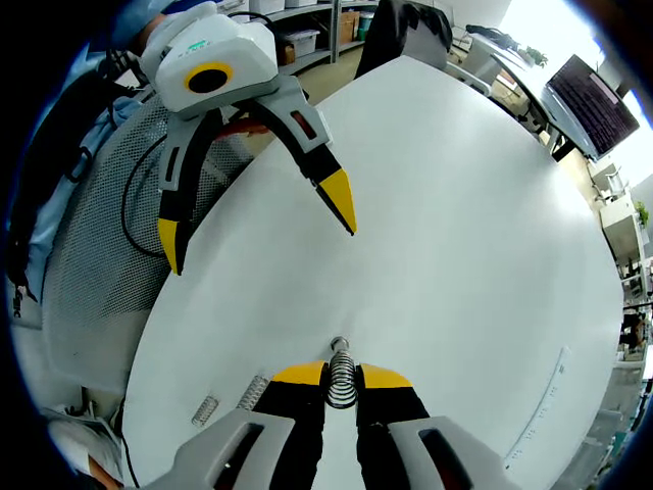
> depth check: the point at [520, 283] vs the point at [342, 428], which is farther
The point at [520, 283].
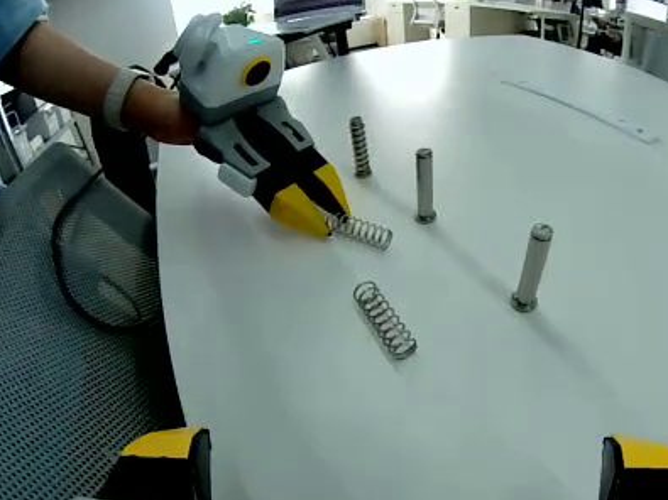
> depth check: the point at [646, 191] vs the point at [246, 5], which is farther
The point at [246, 5].
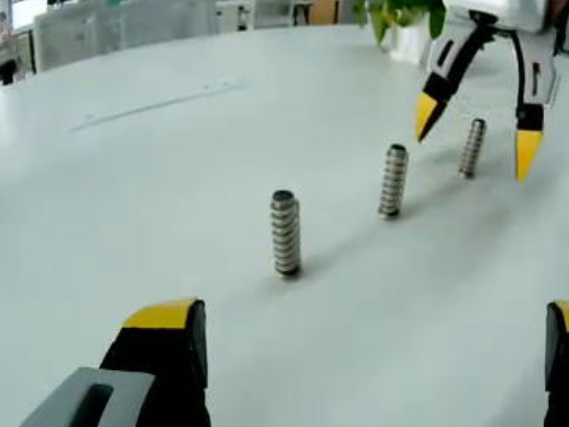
> depth check: the point at [333, 155] vs the point at [215, 55], which is farther
The point at [215, 55].
